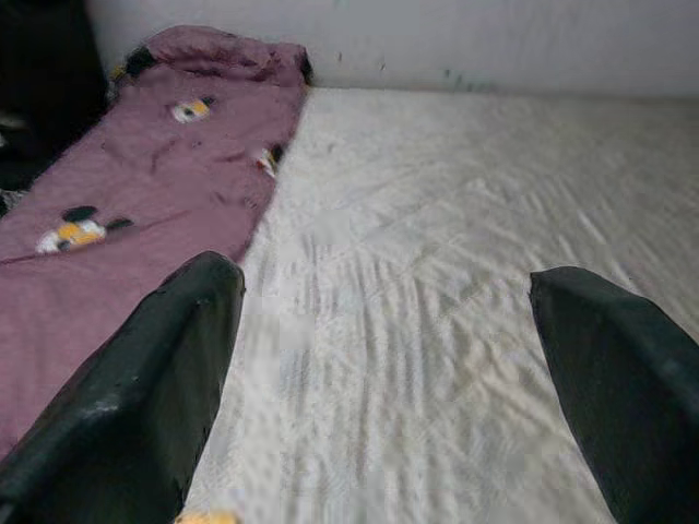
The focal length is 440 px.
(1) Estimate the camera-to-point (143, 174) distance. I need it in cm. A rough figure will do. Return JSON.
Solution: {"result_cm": 85}
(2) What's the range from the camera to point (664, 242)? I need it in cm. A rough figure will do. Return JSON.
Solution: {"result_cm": 76}
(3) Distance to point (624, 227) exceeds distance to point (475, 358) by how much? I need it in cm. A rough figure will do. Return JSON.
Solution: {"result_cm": 23}
